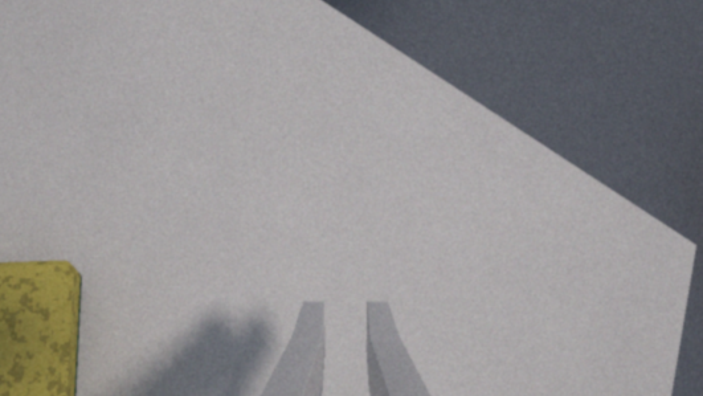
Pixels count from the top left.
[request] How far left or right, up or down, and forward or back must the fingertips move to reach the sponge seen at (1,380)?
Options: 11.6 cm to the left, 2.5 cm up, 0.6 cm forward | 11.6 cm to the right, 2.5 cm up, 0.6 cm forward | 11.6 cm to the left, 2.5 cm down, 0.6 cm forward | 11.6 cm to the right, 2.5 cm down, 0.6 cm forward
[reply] 11.6 cm to the left, 2.5 cm down, 0.6 cm forward
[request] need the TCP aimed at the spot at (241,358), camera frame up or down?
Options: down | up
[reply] down
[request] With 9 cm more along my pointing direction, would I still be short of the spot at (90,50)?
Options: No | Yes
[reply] Yes
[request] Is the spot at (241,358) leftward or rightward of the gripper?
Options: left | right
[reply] left
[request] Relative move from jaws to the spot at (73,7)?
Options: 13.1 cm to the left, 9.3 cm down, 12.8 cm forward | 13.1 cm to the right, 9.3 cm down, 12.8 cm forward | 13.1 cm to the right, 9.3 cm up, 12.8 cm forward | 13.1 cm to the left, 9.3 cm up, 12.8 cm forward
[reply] 13.1 cm to the left, 9.3 cm up, 12.8 cm forward
